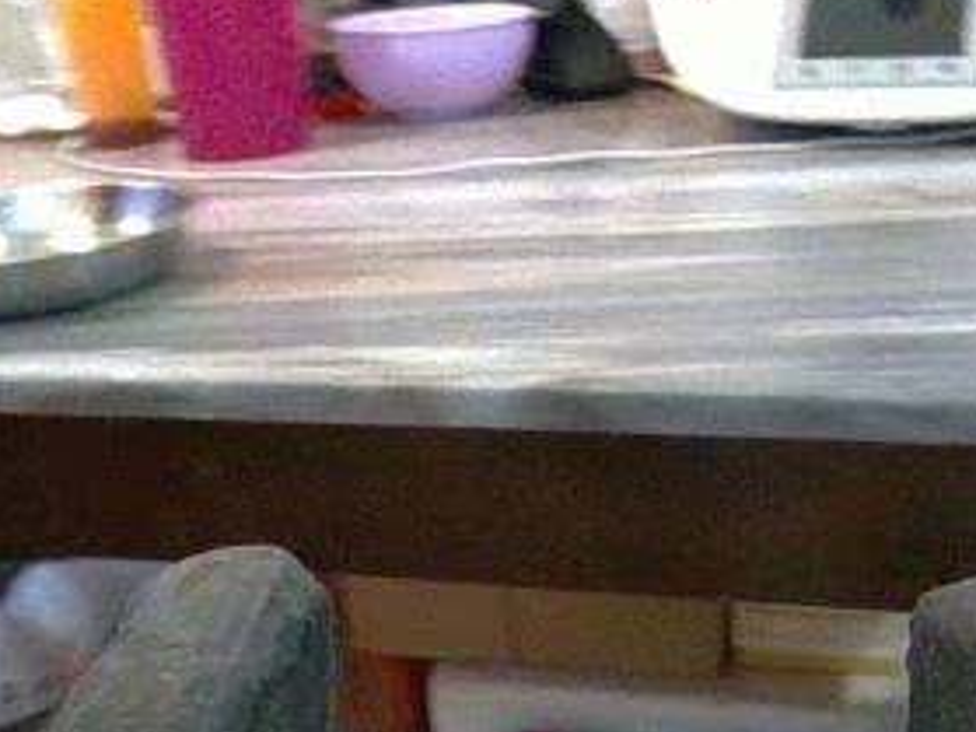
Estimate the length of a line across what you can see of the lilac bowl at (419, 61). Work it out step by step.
Physical size ≈ 12.2 cm
Edges: (337, 61), (522, 61)
Size in the image = 522 − 337 = 185 px
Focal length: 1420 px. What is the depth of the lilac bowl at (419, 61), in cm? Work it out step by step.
Depth = focal length × physical size / size in the image = 1420 × 12.2 / 185 = 93.6 cm
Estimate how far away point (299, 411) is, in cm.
49.7
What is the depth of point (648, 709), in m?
1.045
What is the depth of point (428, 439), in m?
0.494
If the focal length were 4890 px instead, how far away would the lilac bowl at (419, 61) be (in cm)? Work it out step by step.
Depth = focal length × physical size / size in the image = 4890 × 12.2 / 185 = 322.5 cm
